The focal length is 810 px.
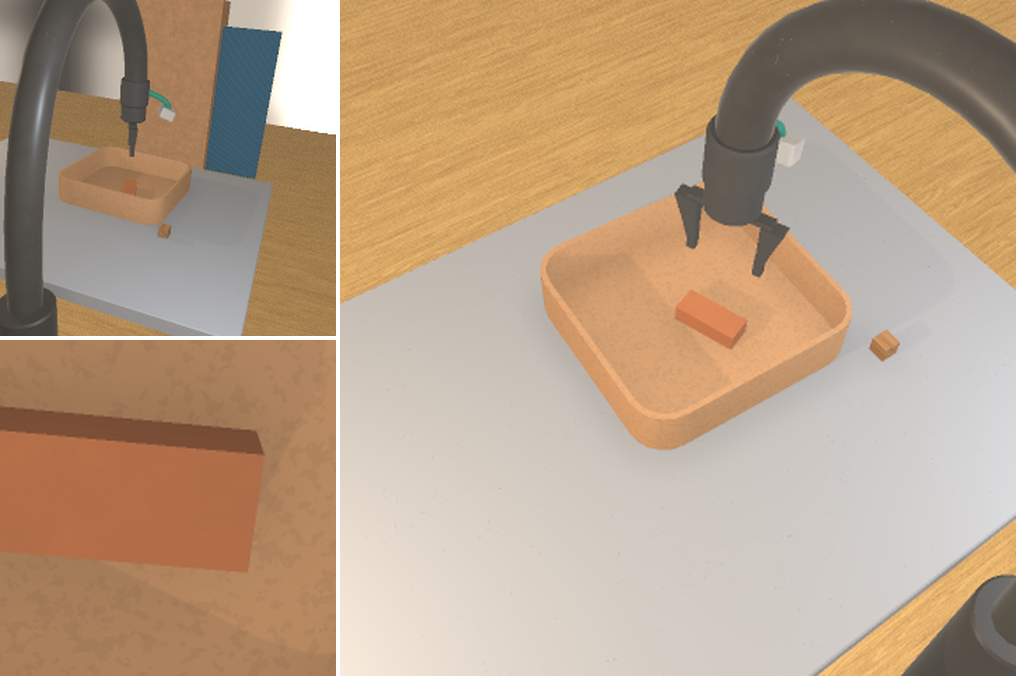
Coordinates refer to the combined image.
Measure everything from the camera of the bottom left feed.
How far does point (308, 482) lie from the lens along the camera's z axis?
8.66 inches

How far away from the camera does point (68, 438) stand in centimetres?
19.3

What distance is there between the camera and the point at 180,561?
0.671 feet

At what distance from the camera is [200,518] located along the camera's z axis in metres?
0.200

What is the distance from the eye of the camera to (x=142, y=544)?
0.203 m

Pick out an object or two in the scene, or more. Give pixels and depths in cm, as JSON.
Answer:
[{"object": "block", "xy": [101, 488], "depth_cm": 19.8}]

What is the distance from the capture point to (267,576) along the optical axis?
0.230 metres
